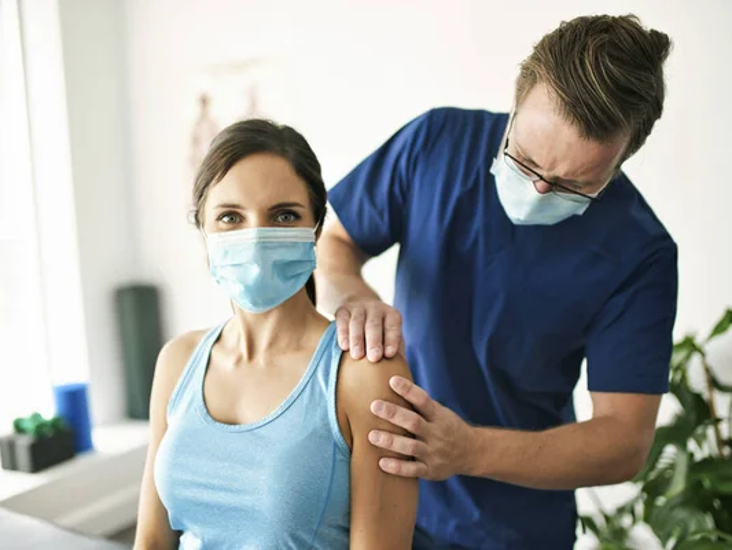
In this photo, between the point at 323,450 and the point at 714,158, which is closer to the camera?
the point at 323,450

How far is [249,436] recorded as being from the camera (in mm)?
1144

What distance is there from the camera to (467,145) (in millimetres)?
1443

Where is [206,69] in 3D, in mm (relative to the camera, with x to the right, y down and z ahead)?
(-654, -842, 2891)

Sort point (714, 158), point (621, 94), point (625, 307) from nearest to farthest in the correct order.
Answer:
point (621, 94), point (625, 307), point (714, 158)

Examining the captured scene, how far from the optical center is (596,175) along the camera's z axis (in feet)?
3.89

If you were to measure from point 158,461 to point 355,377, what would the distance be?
0.38 meters

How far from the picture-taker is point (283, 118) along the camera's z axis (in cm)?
272

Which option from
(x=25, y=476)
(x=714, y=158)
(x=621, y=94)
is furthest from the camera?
(x=25, y=476)

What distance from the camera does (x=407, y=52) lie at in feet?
8.00

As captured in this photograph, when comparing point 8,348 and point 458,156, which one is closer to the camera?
point 458,156

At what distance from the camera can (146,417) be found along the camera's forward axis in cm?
309

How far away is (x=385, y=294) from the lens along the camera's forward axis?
8.59 feet

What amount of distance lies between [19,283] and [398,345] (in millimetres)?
2353

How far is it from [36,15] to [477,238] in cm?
229

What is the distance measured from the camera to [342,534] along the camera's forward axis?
115cm

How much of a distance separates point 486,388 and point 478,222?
34 cm

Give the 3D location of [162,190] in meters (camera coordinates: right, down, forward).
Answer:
(-0.90, -0.37, 3.11)

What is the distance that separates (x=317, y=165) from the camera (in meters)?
1.27

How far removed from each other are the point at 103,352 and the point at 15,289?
446mm

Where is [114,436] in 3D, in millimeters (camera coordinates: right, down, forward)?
(-1051, 675, 2946)

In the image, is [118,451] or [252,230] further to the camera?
[118,451]

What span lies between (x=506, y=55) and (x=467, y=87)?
0.16 meters
